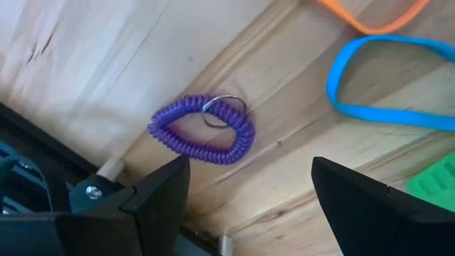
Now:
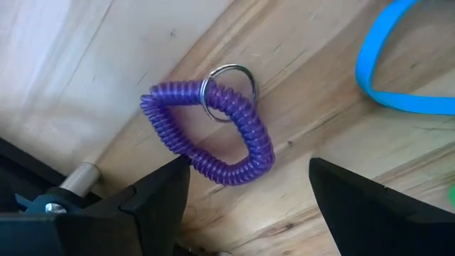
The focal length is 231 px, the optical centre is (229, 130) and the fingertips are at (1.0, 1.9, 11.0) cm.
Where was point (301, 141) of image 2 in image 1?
[288, 142]
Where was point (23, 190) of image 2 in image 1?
[67, 177]
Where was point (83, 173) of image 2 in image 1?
[113, 164]
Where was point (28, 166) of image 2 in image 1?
[70, 158]
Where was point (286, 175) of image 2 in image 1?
[276, 169]
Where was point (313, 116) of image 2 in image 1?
[296, 122]
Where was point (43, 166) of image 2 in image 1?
[80, 159]
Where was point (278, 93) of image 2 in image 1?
[268, 104]
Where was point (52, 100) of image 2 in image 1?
[93, 106]
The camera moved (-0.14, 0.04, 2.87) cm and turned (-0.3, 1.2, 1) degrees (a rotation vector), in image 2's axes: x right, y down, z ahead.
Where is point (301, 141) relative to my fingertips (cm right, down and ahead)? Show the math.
Match in image 1: (288, 142)
Lens distortion: small
Without the rotation = (288, 142) rotated by (0.3, -1.2, -1) degrees = (283, 140)
Shift in x = 283 − 301 = -18 px
Pixels from centre = 283 − 229 = 54 px
Depth = (focal length × move right − pixels from centre × move ahead) ÷ shift = (231 × (-0.14) − 54 × 2.87) ÷ (-18) = (-32.34 − 154.98) ÷ (-18) = -187.32 ÷ (-18) = 10.4 cm
Right of the camera = (x − centre x) × depth ÷ focal length = (301 − 229) × 10.4 ÷ 231 = 3.2 cm
Down from the camera = (y − centre y) × depth ÷ focal length = (141 − 130) × 10.4 ÷ 231 = 0.5 cm
Offset = (right, down, depth) − fingertips = (3.2, 0.5, 10.4) − (1.0, 1.9, 11.0) = (2.2, -1.4, -0.6) cm
Would closing now pinch that exact spot? maybe
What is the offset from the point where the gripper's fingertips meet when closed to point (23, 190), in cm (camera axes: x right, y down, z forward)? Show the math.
Match in image 1: (67, 177)
Lens distortion: small
Without the rotation = (67, 177) rotated by (0.3, -1.2, -1) degrees = (61, 179)
Shift in x = 61 − 23 = 38 px
Pixels from centre = 61 − 229 = -168 px
Depth = (focal length × move right − pixels from centre × move ahead) ÷ shift = (231 × (-0.14) − (-168) × 2.87) ÷ 38 = (-32.34 − (-482.16)) ÷ 38 = 449.82 ÷ 38 = 11.8 cm
Right of the camera = (x − centre x) × depth ÷ focal length = (23 − 229) × 11.8 ÷ 231 = -10.5 cm
Down from the camera = (y − centre y) × depth ÷ focal length = (190 − 130) × 11.8 ÷ 231 = 3.1 cm
Offset = (right, down, depth) − fingertips = (-10.5, 3.1, 11.8) − (1.0, 1.9, 11.0) = (-11.5, 1.2, 0.8) cm
Would closing now pinch that exact spot? no
